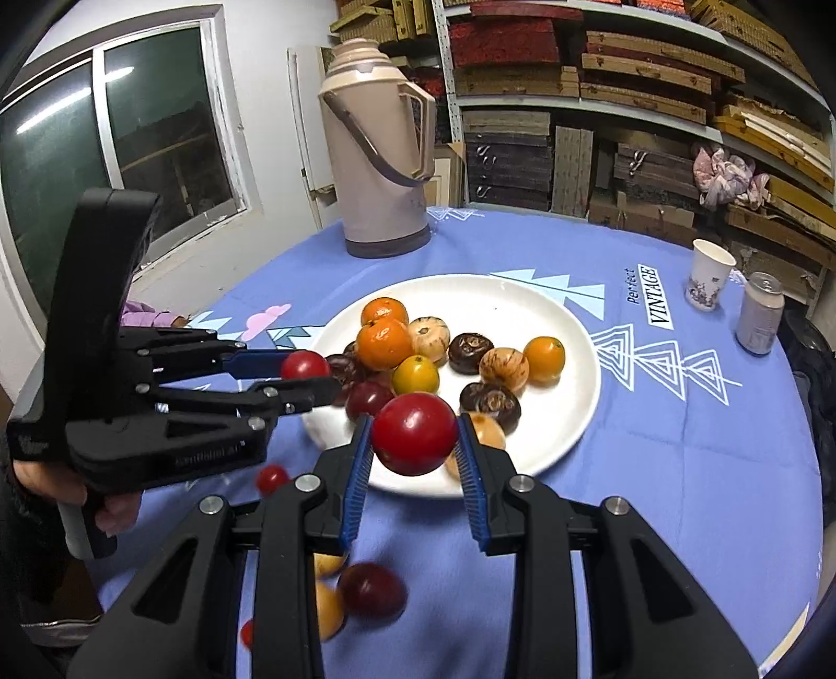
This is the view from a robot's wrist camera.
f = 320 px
Operator: Consider two claims. First: the red tomato at column 413, row 430 is farther from the lens than the tall jug. Second: the tall jug is farther from the lens than the red tomato at column 413, row 430. Which one is correct, the first claim or the second claim?
Robot: the second claim
Operator: To move the purple cloth at column 146, row 314 off the picture by the shortest route, should it be slid left or right?
Robot: left
Operator: After mirroring the image top-to-bottom, which would appear higher, the red tomato at column 413, row 430 or the tall jug?
Robot: the red tomato
Operator: With only the camera's flash lighting them and equally reflective surfaces, which should I tell someone will look dimmer, the tall jug or the red tomato at column 413, row 430?
Robot: the tall jug
